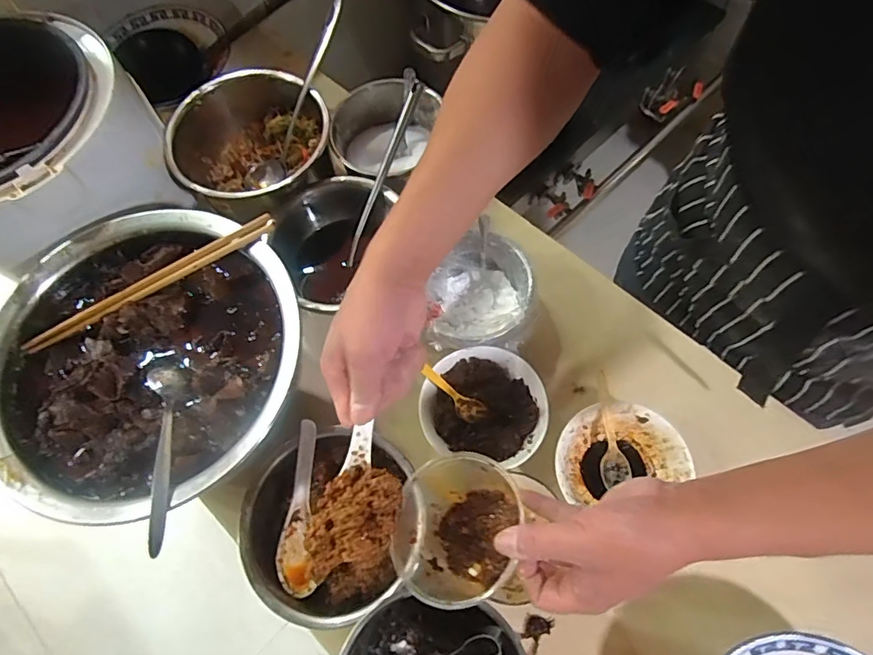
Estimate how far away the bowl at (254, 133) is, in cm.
63.3
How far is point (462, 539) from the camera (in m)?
0.41
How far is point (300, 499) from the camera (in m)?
0.46
